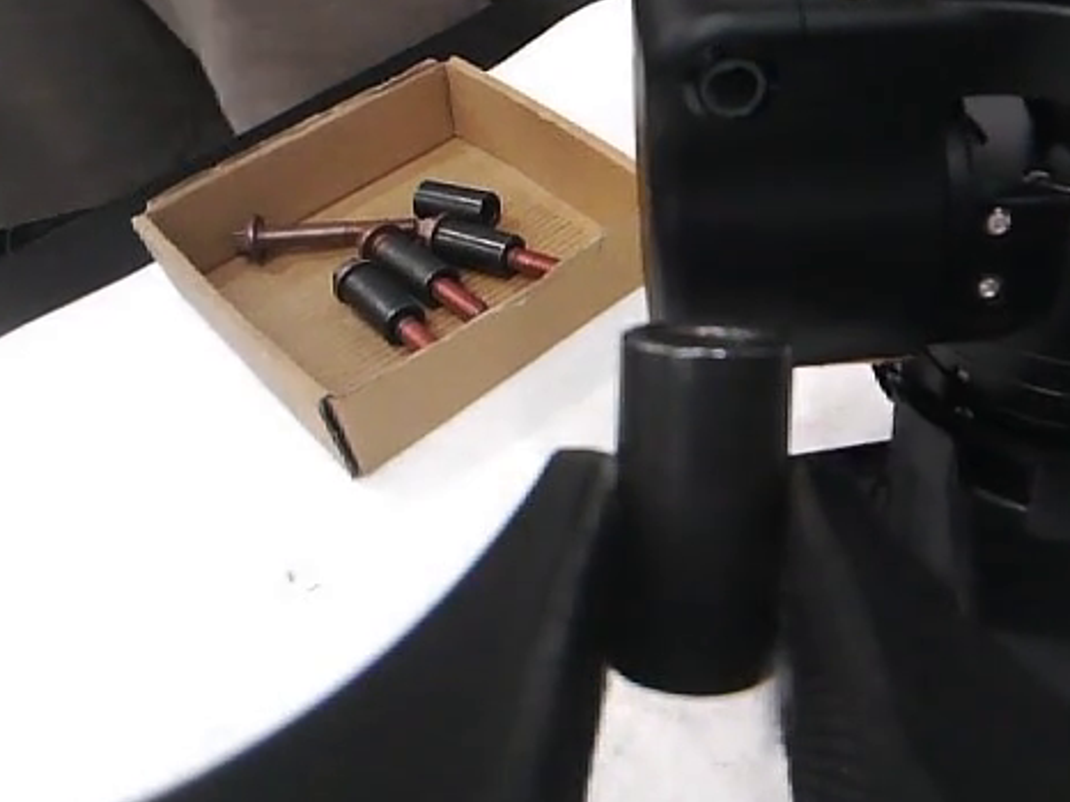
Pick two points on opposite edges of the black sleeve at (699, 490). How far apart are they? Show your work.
Real size ≈ 3.4 cm
Edges: (682, 692), (713, 328)
Size in pixels = √((713 − 682)² + (692 − 328)²) = 365 px
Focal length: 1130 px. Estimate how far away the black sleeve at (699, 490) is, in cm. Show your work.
Depth = focal length × real size ÷ size in pixels = 1130 × 3.4 ÷ 365 = 10.5 cm
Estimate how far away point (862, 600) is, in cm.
8.7
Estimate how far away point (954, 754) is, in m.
0.07
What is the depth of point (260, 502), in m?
0.38
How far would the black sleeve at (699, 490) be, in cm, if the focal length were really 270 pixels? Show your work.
Depth = focal length × real size ÷ size in pixels = 270 × 3.4 ÷ 365 = 2.5 cm
